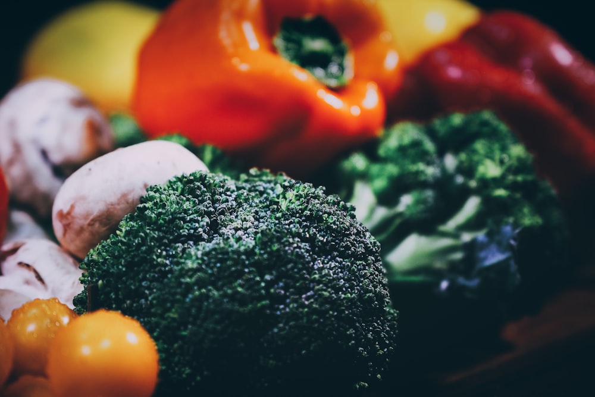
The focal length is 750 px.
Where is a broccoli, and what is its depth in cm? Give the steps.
Pixel: (455, 223)
Edges: (391, 127), (517, 314)
Size in the image = sqrt((517 - 391)**2 + (314 - 127)**2) = 225 px
True size ~ 8.9 cm
Depth = focal length * true size / size in the image = 750 * 8.9 / 225 = 29.7 cm
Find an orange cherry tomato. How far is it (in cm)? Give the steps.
Pixel: (36, 333)
Edges: (18, 375), (52, 297)
Size in the image = sqrt((52 - 18)**2 + (375 - 297)**2) = 85 px
True size ~ 2.4 cm
Depth = focal length * true size / size in the image = 750 * 2.4 / 85 = 21.2 cm
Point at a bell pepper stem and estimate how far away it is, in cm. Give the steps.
Pixel: (315, 49)
Edges: (281, 22), (350, 77)
Size in the image = sqrt((350 - 281)**2 + (77 - 22)**2) = 88 px
True size ~ 3.8 cm
Depth = focal length * true size / size in the image = 750 * 3.8 / 88 = 32.4 cm
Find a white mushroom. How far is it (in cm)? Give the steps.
Pixel: (113, 190)
Edges: (54, 232), (180, 145)
Size in the image = sqrt((180 - 54)**2 + (232 - 145)**2) = 153 px
True size ~ 4.9 cm
Depth = focal length * true size / size in the image = 750 * 4.9 / 153 = 24.0 cm
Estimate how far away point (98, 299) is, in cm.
22.5
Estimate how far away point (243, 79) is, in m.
0.298
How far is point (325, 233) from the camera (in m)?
0.232
